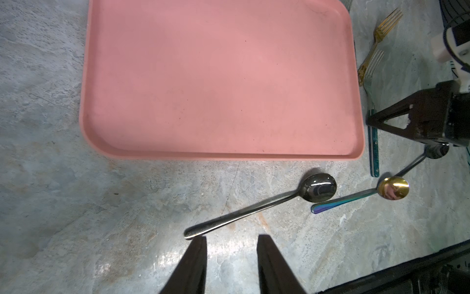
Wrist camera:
The arm's lateral step to align the jaws with the spoon at [317, 188] is 11 centimeters right.
With respect to the fingers, the pink tray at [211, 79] is located on the left.
Along the tool axis, the teal handle at [319, 207] sits beyond the tool tip by 11 centimeters.
